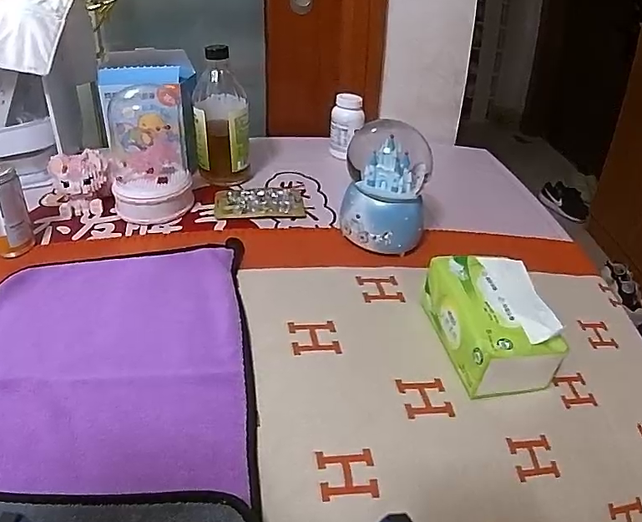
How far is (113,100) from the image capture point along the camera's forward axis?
647mm

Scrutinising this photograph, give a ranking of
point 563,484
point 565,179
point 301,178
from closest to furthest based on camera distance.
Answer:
point 563,484, point 301,178, point 565,179

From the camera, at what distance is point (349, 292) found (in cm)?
55.2

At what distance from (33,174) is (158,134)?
0.208m

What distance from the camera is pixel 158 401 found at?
40.4cm

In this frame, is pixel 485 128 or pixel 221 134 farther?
pixel 485 128

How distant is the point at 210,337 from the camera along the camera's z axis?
467 mm

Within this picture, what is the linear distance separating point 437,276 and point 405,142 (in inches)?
6.40

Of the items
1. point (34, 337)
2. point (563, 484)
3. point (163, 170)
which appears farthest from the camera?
point (163, 170)

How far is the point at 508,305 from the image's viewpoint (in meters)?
0.461

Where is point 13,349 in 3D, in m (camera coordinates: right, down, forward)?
(-0.298, 0.077, 0.430)

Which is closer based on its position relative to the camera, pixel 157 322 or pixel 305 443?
pixel 305 443

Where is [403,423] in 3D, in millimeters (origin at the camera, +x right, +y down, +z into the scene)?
(74, 135, 421)

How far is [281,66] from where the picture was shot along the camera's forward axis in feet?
2.732

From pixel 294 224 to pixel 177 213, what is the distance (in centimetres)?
15.0

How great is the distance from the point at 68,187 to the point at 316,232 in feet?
1.080

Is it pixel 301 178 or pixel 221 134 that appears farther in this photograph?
pixel 301 178

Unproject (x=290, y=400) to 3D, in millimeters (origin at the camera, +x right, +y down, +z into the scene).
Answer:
(-25, 119, 426)

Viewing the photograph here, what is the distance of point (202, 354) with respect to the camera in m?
0.451

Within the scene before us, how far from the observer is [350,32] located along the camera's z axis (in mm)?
796

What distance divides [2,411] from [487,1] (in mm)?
3570

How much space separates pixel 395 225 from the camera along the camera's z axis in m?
0.582

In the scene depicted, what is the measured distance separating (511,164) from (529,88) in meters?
0.857
